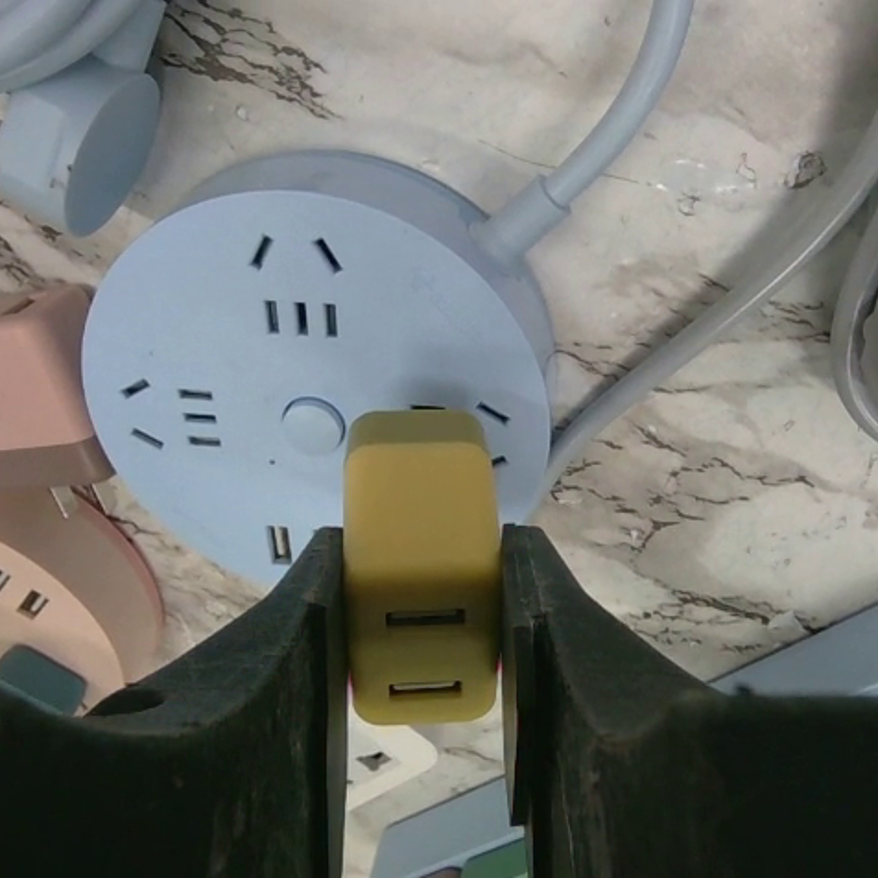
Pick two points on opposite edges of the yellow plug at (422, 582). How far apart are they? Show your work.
Physical size ≈ 5.6 cm
Endpoints: (422, 412), (422, 722)
Size in pixels = 722 − 412 = 310 px
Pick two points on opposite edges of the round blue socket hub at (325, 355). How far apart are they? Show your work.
Physical size ≈ 10.5 cm
Endpoints: (92, 414), (542, 302)
Size in pixels = √((542 − 92)² + (414 − 302)²) = 464 px
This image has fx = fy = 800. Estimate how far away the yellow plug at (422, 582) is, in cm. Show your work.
Depth = focal length × physical size / size in pixels = 800 × 5.6 / 310 = 14.5 cm
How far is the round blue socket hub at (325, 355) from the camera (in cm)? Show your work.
Depth = focal length × physical size / size in pixels = 800 × 10.5 / 464 = 18.1 cm
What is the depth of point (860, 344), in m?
0.17
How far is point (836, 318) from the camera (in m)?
0.17
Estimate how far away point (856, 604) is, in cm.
23.2
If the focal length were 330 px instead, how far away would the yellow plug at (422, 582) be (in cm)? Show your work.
Depth = focal length × physical size / size in pixels = 330 × 5.6 / 310 = 6.0 cm
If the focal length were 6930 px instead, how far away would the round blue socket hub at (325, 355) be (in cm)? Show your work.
Depth = focal length × physical size / size in pixels = 6930 × 10.5 / 464 = 156.8 cm
